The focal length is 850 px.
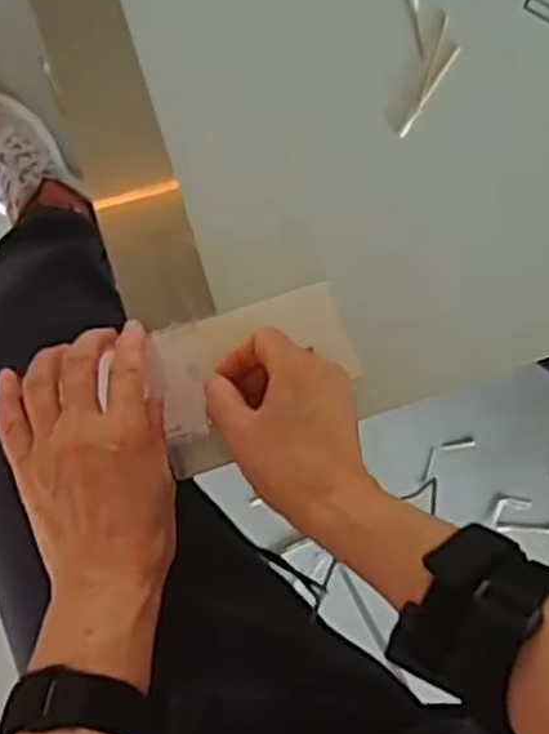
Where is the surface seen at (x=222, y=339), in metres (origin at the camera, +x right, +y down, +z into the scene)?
(-0.031, -0.016, 0.508)

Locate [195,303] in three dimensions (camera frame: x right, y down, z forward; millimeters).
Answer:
(-47, -38, 510)

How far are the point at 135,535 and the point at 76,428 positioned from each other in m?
0.061

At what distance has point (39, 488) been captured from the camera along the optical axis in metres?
0.446

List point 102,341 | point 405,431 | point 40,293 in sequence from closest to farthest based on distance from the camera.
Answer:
point 102,341 < point 40,293 < point 405,431

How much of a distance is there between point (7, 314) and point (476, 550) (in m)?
0.424

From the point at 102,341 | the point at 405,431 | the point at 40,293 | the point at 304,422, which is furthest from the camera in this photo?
the point at 405,431

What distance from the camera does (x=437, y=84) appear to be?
51.3 cm

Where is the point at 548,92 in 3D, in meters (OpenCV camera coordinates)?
(0.171, -0.171, 0.515)

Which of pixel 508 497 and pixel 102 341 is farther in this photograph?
pixel 508 497

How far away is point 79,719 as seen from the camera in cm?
37.1

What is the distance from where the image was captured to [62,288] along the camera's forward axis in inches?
26.82

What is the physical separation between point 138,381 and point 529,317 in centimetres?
24.3

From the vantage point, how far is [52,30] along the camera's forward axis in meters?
0.497

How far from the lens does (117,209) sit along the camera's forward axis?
50.0 cm

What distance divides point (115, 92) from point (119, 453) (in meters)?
0.219

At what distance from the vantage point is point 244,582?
21.14 inches

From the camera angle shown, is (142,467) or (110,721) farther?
(142,467)

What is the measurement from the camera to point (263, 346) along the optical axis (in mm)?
468

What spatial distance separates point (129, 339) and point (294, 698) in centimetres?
21.6

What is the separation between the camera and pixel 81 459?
0.434 meters

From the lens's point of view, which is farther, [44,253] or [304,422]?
[44,253]

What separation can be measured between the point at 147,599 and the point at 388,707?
0.170 m
